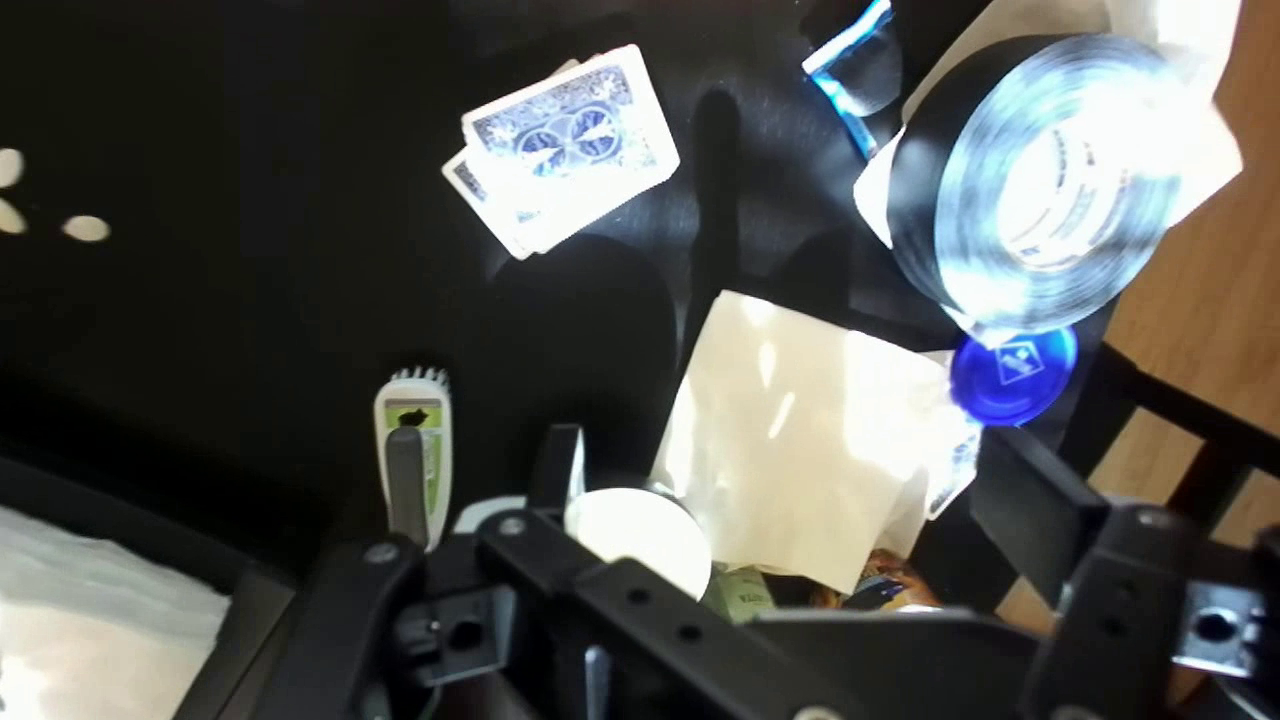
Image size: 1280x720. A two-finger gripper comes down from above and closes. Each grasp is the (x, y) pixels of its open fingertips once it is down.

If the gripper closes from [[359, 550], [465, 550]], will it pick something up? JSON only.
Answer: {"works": false, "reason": "misses"}

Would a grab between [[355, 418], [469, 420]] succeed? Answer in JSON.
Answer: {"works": true}

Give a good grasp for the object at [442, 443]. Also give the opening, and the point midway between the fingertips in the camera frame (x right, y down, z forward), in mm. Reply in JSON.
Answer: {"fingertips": [[361, 459], [465, 454]], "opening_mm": 54, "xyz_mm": [-125, 50, 396]}

